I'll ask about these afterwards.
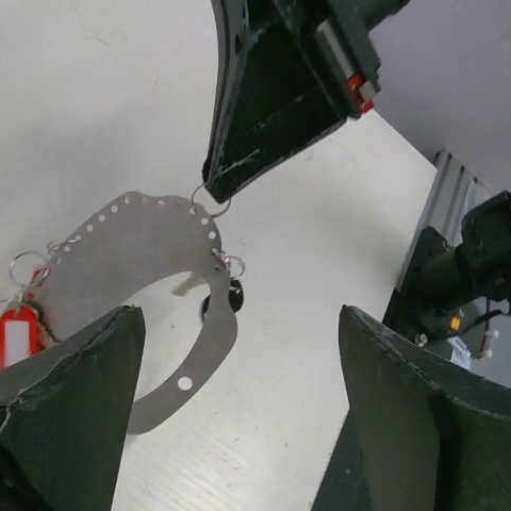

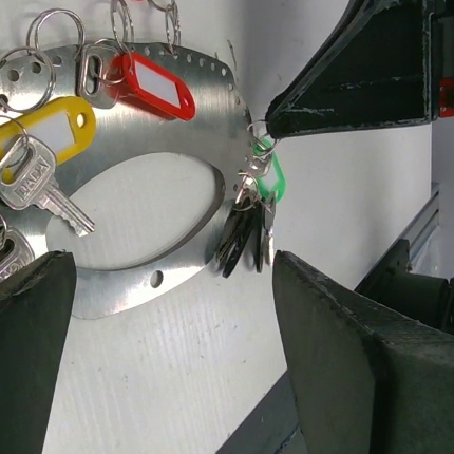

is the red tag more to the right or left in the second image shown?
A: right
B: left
B
